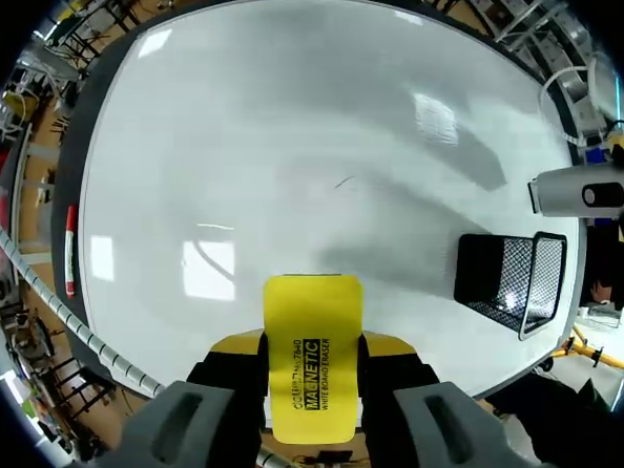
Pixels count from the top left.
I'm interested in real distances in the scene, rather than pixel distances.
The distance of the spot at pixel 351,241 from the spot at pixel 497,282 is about 0.17m.
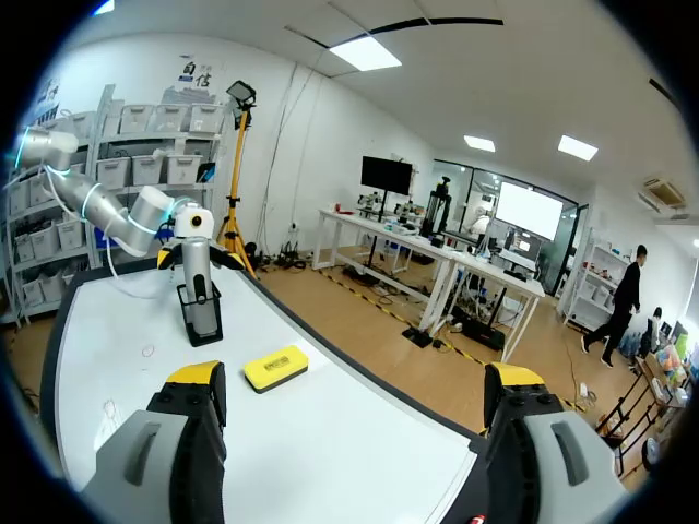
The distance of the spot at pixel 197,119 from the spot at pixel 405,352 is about 2.40m.
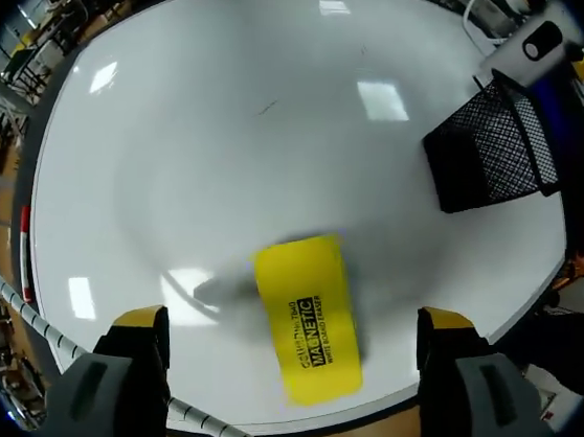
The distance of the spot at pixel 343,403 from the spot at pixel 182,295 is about 0.15m.
